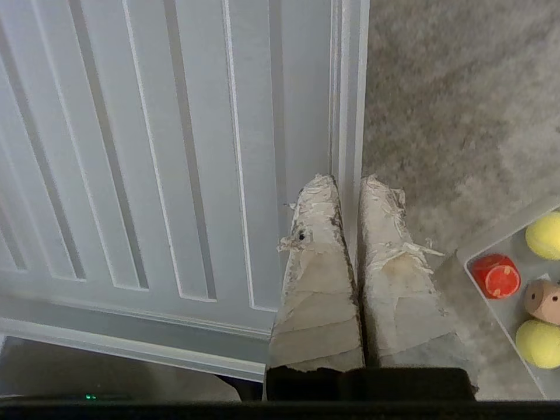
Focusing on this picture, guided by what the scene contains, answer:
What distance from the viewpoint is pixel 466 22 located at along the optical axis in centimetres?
48.8

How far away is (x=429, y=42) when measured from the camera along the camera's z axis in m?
0.499

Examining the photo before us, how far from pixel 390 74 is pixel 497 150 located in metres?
0.183

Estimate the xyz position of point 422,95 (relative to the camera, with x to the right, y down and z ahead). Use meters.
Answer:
(0.198, -0.158, 0.508)

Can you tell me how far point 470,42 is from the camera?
49.1 centimetres

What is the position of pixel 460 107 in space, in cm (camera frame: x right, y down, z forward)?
(25.1, -14.2, 50.2)

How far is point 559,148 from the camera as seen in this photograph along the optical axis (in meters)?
0.488

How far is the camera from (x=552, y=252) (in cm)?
45.8

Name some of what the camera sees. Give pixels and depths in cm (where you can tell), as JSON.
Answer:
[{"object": "ribbed panel", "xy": [115, 145]}, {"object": "carpet", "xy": [494, 88], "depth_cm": 49.2}]

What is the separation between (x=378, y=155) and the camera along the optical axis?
1.730ft

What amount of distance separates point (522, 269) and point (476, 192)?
13.2 cm

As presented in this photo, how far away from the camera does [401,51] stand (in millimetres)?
507

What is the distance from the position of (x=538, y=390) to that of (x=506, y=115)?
414mm

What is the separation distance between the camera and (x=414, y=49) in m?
0.503

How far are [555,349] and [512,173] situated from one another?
0.242 metres
